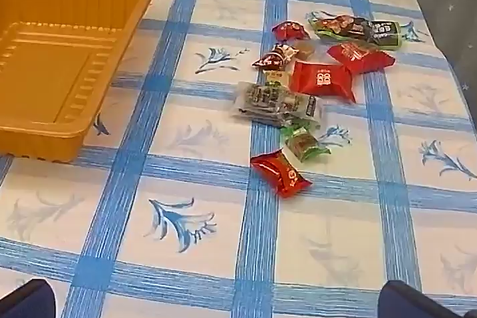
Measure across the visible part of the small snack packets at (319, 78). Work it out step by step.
Physical span ≈ 6.5 cm
Edges: (291, 74), (352, 84)
Apparent span = √((352 − 291)² + (84 − 74)²) = 62 px
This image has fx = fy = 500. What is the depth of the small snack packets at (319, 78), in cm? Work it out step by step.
Distance = focal length × physical span / apparent span = 500 × 6.5 / 62 = 52.4 cm
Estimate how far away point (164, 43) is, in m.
0.55
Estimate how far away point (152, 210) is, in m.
0.39
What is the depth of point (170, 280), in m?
0.35
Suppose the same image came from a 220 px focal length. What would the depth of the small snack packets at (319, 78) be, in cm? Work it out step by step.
Distance = focal length × physical span / apparent span = 220 × 6.5 / 62 = 23.1 cm
